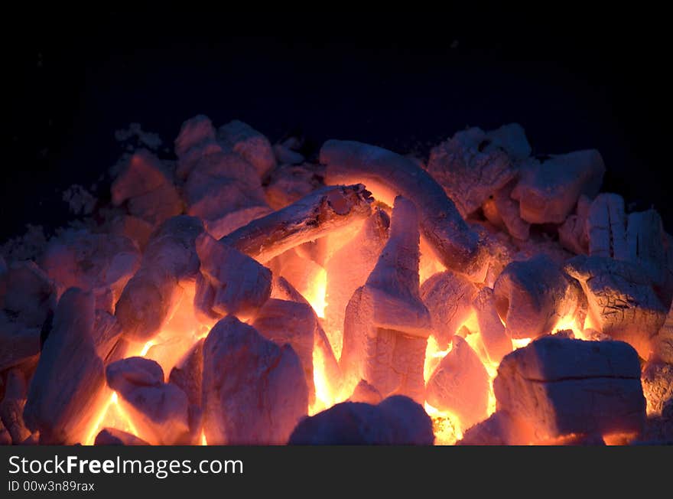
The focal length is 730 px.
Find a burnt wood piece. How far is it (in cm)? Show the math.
Location: (389, 317)
Edge pixels: (382, 395), (403, 197)
Apparent size = sqrt((403 - 382)^2 + (395 - 197)^2) = 199 px
True size ≈ 12.0 cm
Distance = focal length * true size / apparent size = 730 * 12.0 / 199 = 44.0 cm
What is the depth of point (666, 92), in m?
0.597
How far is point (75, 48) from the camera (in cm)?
59.5
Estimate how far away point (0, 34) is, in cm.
55.6
